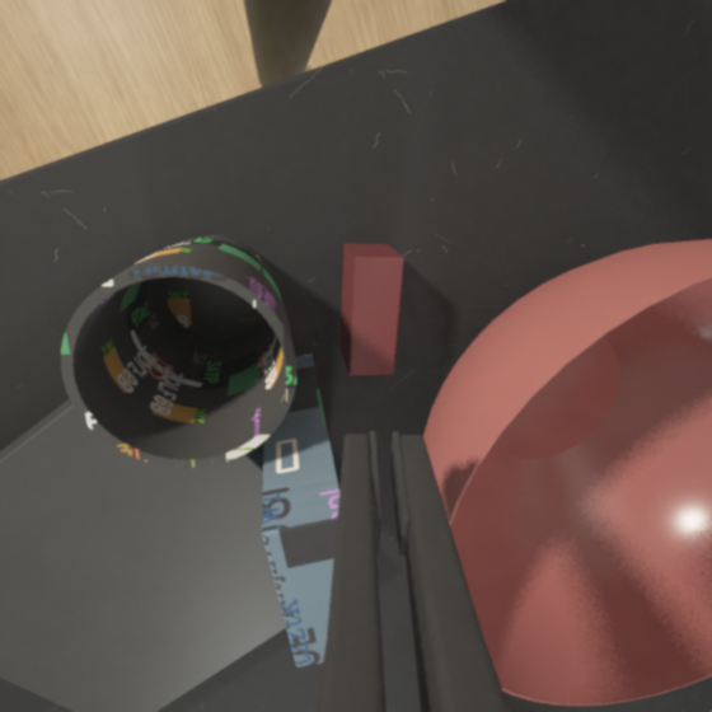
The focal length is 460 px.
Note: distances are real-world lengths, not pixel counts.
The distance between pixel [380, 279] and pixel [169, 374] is 10.3 centimetres.
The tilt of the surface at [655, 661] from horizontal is 89°.
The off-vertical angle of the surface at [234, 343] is 7°.
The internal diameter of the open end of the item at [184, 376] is 6.4 centimetres.
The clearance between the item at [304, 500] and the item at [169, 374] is 1.2 centimetres.
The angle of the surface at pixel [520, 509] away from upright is 47°.
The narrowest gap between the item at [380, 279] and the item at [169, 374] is 3.3 centimetres.
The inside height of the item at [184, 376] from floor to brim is 9.6 centimetres.
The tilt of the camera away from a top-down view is 26°.
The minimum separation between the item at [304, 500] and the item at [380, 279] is 1.6 centimetres.
